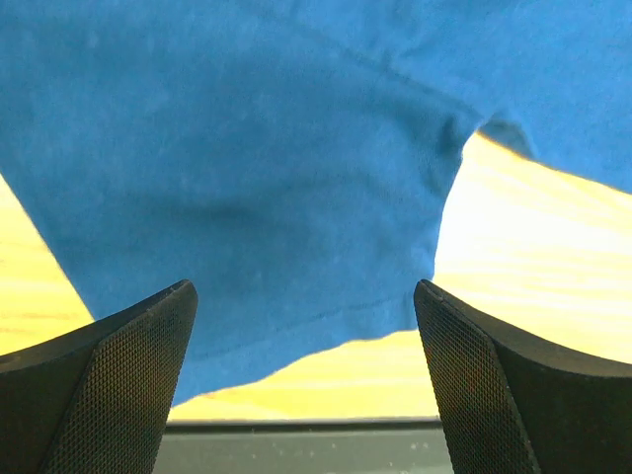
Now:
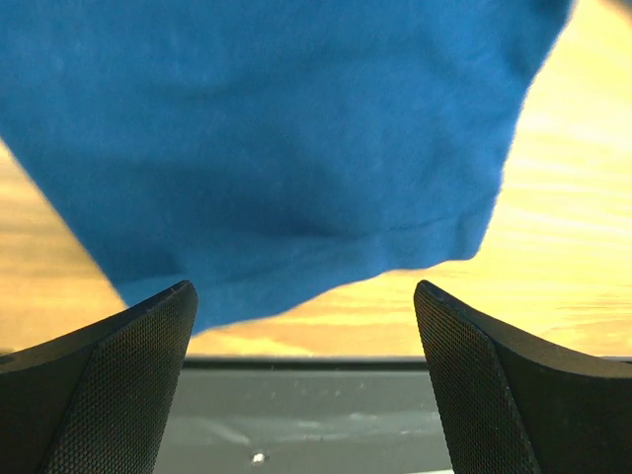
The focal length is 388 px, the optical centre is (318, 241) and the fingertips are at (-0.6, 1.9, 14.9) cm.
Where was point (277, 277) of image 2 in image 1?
[257, 348]
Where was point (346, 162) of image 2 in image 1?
[311, 257]
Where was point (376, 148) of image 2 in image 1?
[334, 247]
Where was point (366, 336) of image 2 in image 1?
[335, 399]
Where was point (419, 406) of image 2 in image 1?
[388, 464]
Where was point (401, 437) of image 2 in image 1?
out of view
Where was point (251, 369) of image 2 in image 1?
[233, 432]
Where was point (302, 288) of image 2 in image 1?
[279, 357]
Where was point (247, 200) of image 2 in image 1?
[232, 288]
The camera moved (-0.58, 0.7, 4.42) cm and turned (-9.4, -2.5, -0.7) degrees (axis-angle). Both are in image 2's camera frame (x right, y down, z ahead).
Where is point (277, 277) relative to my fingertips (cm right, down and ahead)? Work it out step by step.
Match in image 1: (257, 348)
Lens distortion: small
With the camera's turn undone = (257, 348) rotated by (9.4, 2.5, 0.7) degrees = (275, 281)
Shift in y = 281 − 277 = 4 px, too small to triangulate
Depth by eye ≈ 17.3 cm
Right of the camera = (x − centre x) × depth / focal length = (277 − 318) × 17.3 / 388 = -1.8 cm
Down from the camera = (y − centre y) × depth / focal length = (277 − 241) × 17.3 / 388 = 1.6 cm
Offset = (right, down, depth) − fingertips = (-1.8, 1.6, 17.3) − (-0.6, 1.9, 14.9) = (-1.2, -0.3, 2.4) cm
Between the fingers? no
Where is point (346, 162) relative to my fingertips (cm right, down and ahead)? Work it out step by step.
Match in image 1: (311, 257)
Lens distortion: small
With the camera's turn undone = (311, 257) rotated by (9.4, 2.5, 0.7) degrees = (328, 193)
Shift in y = 193 − 162 = 31 px
Pixels from centre = 193 − 241 = -48 px
Depth = (focal length × move down − pixels from centre × move ahead) / shift = (388 × 0.7 − (-48) × 4.42) / 31 = (271.6 − (-212.16)) / 31 = 483.76 / 31 = 15.6 cm
Right of the camera = (x − centre x) × depth / focal length = (346 − 318) × 15.6 / 388 = 1.1 cm
Down from the camera = (y − centre y) × depth / focal length = (162 − 241) × 15.6 / 388 = -3.2 cm
Offset = (right, down, depth) − fingertips = (1.1, -3.2, 15.6) − (-0.6, 1.9, 14.9) = (1.7, -5.1, 0.7) cm
Between the fingers? no
